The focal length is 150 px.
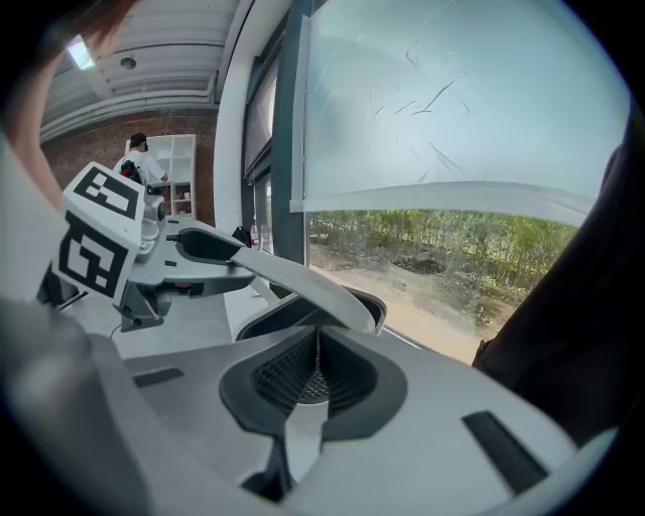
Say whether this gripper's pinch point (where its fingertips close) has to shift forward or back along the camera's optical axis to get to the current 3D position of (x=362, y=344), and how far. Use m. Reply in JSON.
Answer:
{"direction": "back", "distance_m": 0.031}

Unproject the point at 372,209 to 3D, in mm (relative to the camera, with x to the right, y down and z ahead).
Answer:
(122, -105, 355)

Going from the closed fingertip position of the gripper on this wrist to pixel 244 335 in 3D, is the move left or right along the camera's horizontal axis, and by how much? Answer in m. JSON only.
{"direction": "left", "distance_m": 0.108}

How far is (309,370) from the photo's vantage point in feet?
0.30

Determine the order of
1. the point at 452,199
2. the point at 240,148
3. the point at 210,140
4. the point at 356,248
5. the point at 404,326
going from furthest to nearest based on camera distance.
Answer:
the point at 210,140, the point at 240,148, the point at 356,248, the point at 404,326, the point at 452,199

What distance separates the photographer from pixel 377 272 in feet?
1.28

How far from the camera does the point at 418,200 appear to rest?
0.26 meters

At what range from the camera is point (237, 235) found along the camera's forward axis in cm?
117.8

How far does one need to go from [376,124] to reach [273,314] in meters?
0.47

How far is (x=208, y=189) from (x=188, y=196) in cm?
32.2

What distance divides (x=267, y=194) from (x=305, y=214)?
61.8 centimetres

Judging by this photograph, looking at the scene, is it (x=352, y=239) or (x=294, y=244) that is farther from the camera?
(x=294, y=244)

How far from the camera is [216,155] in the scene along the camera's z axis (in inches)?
39.08

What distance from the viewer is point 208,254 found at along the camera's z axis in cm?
16.6

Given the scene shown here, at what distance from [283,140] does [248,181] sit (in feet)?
2.60

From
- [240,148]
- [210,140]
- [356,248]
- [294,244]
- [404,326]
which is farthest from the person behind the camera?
[210,140]

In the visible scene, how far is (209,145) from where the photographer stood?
1584 mm

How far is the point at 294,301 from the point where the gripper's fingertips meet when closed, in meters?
0.19

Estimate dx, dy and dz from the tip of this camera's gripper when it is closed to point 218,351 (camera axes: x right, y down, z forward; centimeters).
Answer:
(-4.5, -0.4, -4.8)

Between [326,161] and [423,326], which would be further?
[326,161]

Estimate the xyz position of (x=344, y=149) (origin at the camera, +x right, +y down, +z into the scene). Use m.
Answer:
(0.063, -0.299, 0.392)

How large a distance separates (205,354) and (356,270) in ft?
1.41

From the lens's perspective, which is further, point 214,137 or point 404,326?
point 214,137

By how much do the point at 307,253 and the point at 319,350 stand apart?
57.0 centimetres

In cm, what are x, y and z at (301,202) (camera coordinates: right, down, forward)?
(-8.6, -20.4, 60.0)

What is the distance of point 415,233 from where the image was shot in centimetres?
29.2

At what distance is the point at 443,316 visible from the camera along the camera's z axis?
0.849 ft
